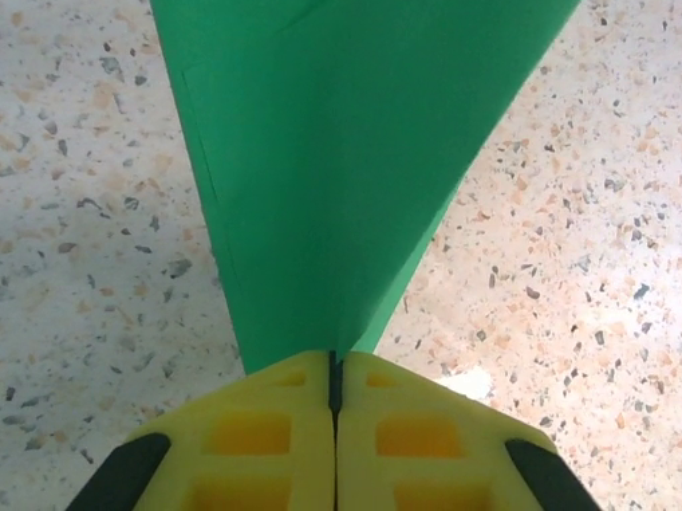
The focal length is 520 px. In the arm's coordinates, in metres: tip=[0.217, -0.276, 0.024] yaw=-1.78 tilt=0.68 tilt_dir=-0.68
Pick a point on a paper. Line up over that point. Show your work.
Paper: at (369, 70)
Spot straight below the gripper: (312, 363)
Offset right in the image ≈ 0.007 m
Offset up in the image ≈ 0.058 m
Image right, in the arm's axes = (cos(yaw), sin(yaw)) = (cos(-1.78), sin(-1.78)) = (-0.208, -0.978)
Image up, in the arm's axes = (-sin(yaw), cos(yaw)) = (0.978, -0.208)
Move = offset right * image right + offset up * image up = 0.007 * (-0.208, -0.978) + 0.058 * (0.978, -0.208) = (0.055, -0.019) m
Goal = tip + move = (0.217, -0.276) + (0.055, -0.019) = (0.272, -0.295) m
Distance to move = sqrt(0.055^2 + (-0.019)^2) = 0.058 m
Lined up to begin with (within 0.02 m)? 0.058 >= 0.02, so no
